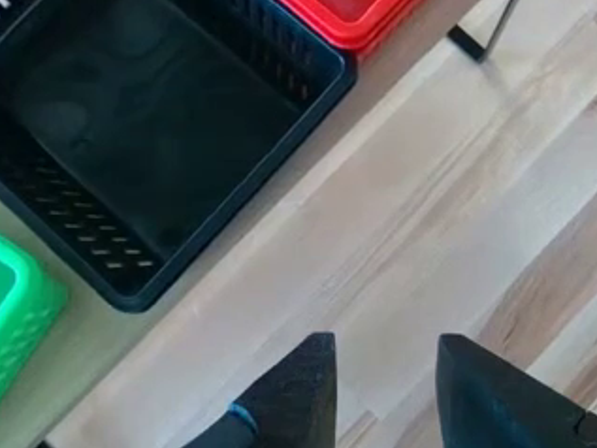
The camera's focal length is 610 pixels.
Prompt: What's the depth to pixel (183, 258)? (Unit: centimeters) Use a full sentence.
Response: Pixel (183, 258) appears at a camera distance of 20.2 cm.

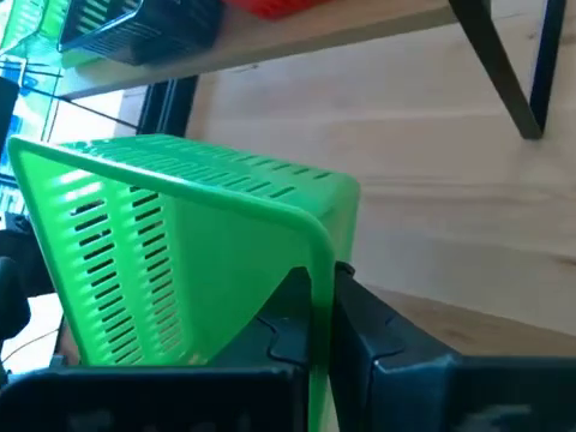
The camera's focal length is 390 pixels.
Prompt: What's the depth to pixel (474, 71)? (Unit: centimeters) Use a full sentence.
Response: Pixel (474, 71) appears at a camera distance of 28.9 cm.

